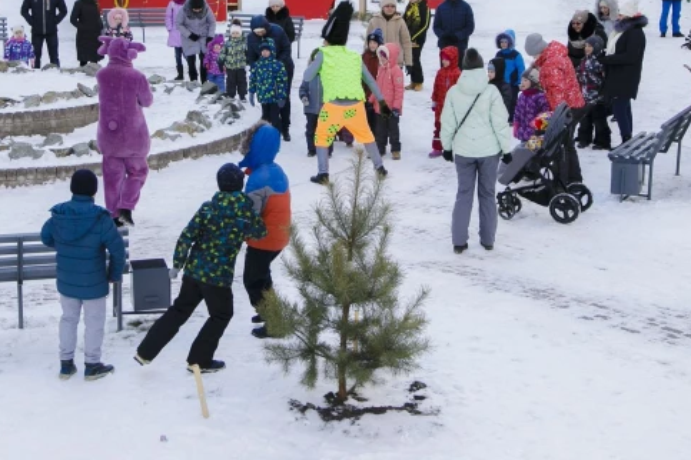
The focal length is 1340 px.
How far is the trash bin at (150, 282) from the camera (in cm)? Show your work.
Edge pixels: (150, 258), (150, 313)
Real size ≈ 32.8 cm
Apparent size = 313 − 258 = 55 px
Depth = focal length × real size / apparent size = 1340 × 32.8 / 55 = 799.1 cm
